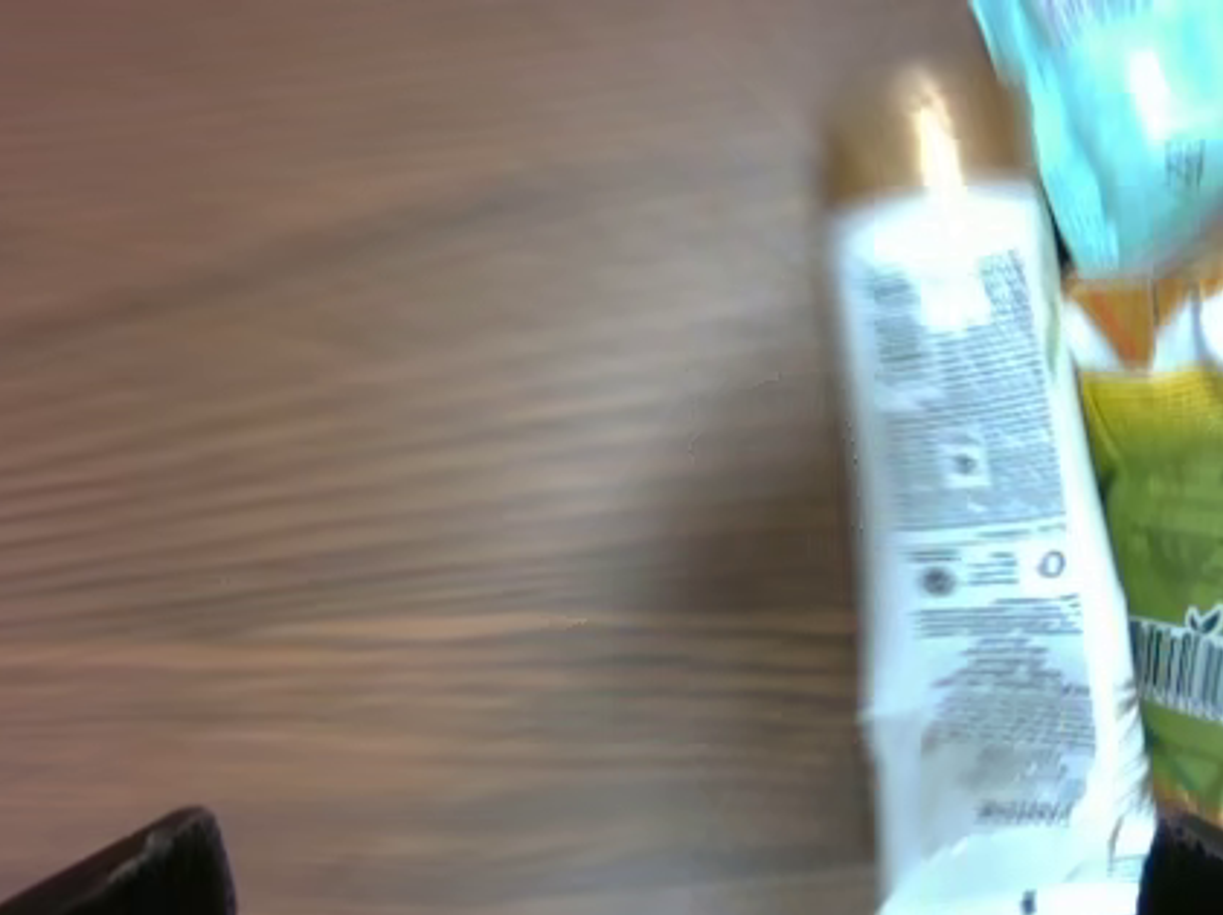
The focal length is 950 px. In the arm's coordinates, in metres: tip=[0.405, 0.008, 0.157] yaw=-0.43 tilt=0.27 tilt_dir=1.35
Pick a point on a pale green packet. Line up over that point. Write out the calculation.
Pale green packet: at (1189, 91)
Where the gripper would land: (719, 545)
Offset right in the picture ≈ 0.104 m
Offset up in the picture ≈ 0.109 m
Picture right, in the arm's axes = (cos(yaw), sin(yaw)) = (cos(-0.43), sin(-0.43)) = (0.909, -0.417)
Picture up, in the arm's axes = (-sin(yaw), cos(yaw)) = (0.417, 0.909)
Move = offset right · picture right + offset up · picture up = 0.104 · (0.909, -0.417) + 0.109 · (0.417, 0.909) = (0.140, 0.056) m
Goal = tip + move = (0.405, 0.008) + (0.140, 0.056) = (0.545, 0.064) m
Length of the move = √(0.140² + 0.056²) = 0.151 m
Lined up already (within 0.02 m)? 0.151 ≥ 0.02, so no
